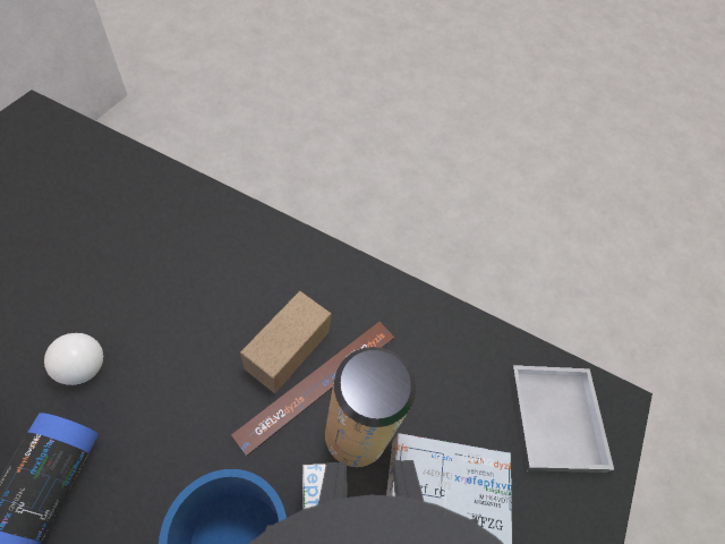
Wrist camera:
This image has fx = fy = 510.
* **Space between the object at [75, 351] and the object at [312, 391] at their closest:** 12.4 centimeters
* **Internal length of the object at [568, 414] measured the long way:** 8.3 centimeters
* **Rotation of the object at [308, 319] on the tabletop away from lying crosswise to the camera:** 54°
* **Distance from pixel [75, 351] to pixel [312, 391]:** 19.5 centimeters
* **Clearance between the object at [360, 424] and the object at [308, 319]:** 5.1 centimeters
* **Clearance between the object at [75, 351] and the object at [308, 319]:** 11.6 centimeters
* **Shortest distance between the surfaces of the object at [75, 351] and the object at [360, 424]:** 19.6 centimeters
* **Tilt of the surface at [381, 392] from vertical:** 90°
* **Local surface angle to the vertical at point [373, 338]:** 90°
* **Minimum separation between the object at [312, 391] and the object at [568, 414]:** 11.3 centimeters
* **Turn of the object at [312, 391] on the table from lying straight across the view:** 41°
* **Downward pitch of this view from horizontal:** 58°
